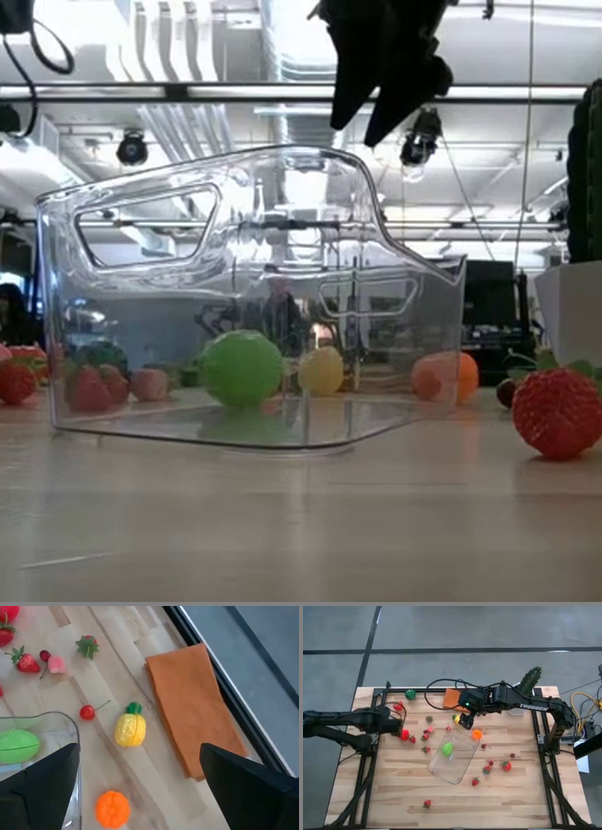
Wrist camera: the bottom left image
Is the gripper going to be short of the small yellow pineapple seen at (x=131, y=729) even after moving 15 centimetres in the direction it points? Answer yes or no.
yes
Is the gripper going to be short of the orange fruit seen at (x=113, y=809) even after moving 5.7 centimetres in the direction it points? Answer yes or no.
yes
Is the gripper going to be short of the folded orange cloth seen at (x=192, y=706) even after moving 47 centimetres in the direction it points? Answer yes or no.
no
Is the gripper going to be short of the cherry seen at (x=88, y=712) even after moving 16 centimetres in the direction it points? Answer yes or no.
yes
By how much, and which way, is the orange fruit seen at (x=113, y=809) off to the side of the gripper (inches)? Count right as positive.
-1.2
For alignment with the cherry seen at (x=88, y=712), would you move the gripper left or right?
left
